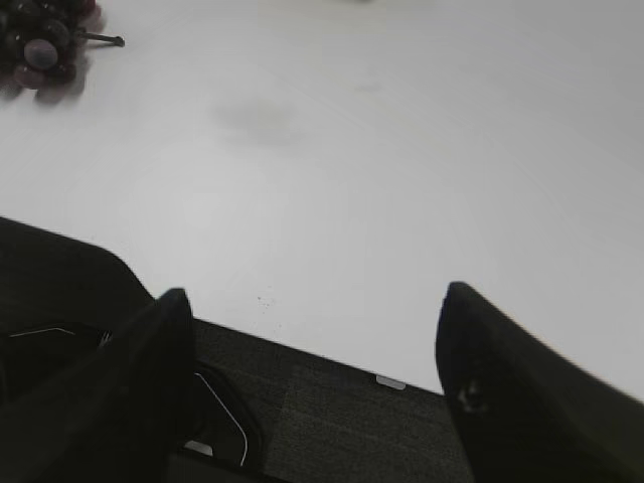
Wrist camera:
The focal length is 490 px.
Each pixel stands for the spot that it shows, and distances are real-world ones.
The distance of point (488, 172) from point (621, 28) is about 5.8 in.
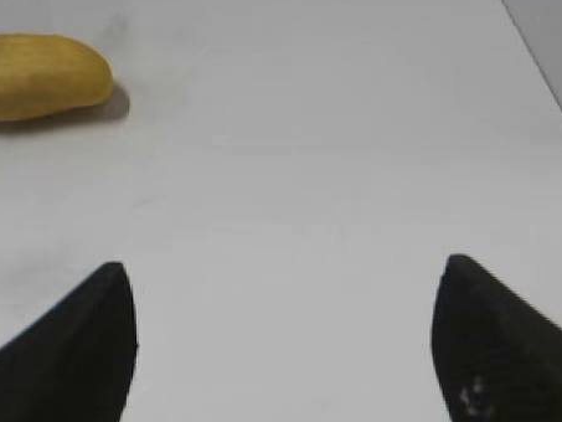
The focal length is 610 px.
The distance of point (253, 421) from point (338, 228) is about 5.0 in.
